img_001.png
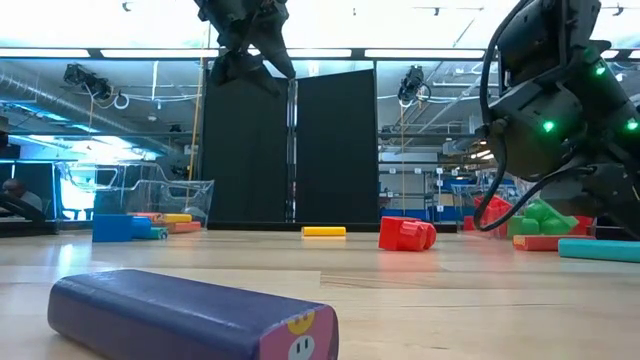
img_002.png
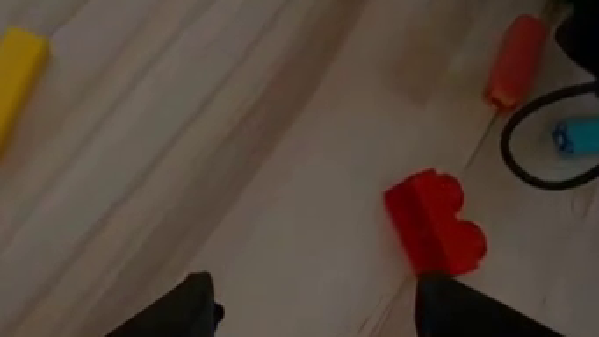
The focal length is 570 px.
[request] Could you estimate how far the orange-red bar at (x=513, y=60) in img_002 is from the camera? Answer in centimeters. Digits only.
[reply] 41.7
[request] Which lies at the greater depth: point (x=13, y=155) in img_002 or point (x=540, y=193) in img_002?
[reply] point (x=540, y=193) in img_002
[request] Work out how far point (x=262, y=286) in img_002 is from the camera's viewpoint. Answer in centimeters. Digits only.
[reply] 31.7
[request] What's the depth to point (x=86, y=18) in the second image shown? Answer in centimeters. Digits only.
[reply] 34.2
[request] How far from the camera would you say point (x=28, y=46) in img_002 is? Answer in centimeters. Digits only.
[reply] 30.9
